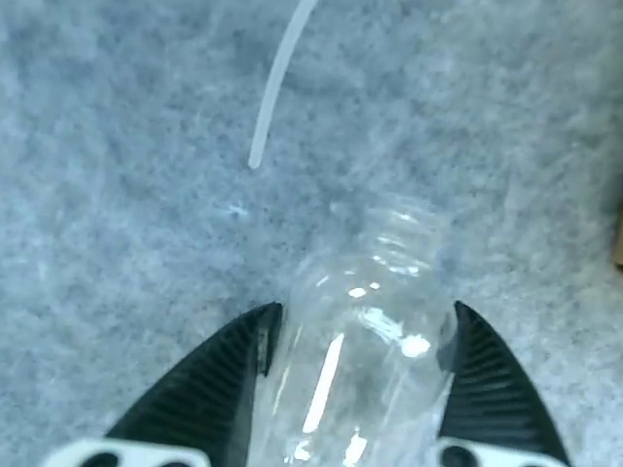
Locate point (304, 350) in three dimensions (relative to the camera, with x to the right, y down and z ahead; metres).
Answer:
(-0.005, 0.032, 0.122)

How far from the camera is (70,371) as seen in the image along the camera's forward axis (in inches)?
5.01

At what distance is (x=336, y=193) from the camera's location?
0.382 ft

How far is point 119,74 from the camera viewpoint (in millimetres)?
106

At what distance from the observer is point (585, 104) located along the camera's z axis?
113mm

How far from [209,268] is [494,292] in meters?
0.081

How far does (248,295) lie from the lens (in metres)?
0.124

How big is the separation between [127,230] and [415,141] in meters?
0.079

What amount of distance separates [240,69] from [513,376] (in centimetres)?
9.4

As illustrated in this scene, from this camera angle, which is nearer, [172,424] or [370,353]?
[172,424]

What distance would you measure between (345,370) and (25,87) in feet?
0.356

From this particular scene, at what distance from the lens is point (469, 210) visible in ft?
0.392

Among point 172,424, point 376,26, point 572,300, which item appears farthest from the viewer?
point 572,300

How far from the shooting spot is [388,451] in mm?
130

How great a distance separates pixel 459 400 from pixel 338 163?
0.062 meters

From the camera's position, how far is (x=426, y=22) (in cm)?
10.6

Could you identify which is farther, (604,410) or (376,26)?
(604,410)

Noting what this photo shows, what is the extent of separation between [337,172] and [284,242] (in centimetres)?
2.4

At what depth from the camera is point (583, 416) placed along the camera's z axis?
0.141m

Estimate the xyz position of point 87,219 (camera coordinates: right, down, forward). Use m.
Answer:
(-0.062, -0.004, 0.115)

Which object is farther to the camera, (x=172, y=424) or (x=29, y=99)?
(x=29, y=99)

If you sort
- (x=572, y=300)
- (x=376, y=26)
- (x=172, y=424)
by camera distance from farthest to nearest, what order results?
(x=572, y=300) > (x=376, y=26) > (x=172, y=424)

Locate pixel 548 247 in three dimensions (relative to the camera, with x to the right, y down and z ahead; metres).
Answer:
(0.063, 0.004, 0.124)
